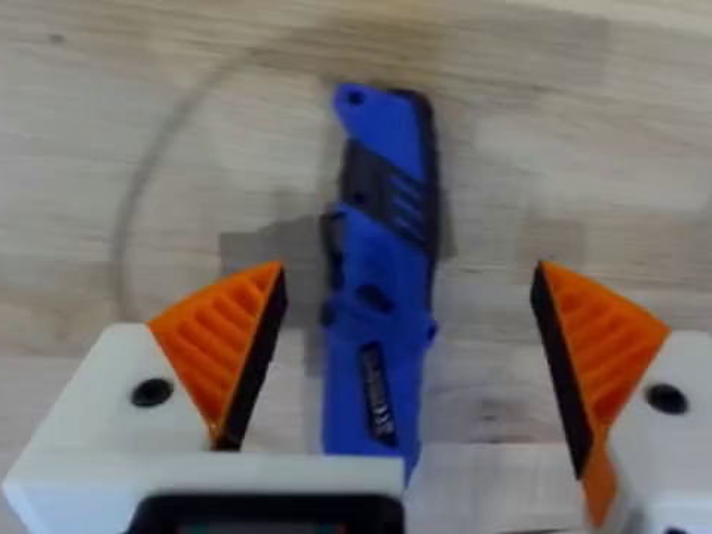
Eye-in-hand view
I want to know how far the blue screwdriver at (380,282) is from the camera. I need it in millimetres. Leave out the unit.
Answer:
233
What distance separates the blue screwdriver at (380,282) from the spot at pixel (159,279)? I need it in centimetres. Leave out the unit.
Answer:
10.6
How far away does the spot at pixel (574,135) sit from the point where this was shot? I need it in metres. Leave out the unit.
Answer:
0.272
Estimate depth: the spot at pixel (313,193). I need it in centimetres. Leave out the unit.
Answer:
26.2
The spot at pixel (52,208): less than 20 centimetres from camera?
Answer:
no
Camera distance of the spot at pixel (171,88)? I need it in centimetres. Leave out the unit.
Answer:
24.6
